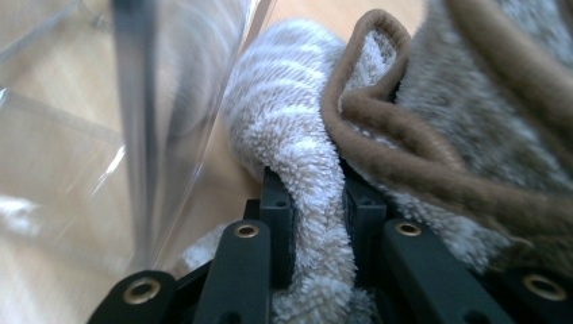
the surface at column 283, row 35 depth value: 4 inches
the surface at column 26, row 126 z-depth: 4 inches
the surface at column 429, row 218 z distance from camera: 3 inches
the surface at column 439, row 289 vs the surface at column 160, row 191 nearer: The surface at column 439, row 289
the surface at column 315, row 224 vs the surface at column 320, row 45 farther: The surface at column 320, row 45
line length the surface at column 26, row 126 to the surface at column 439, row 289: 6 inches
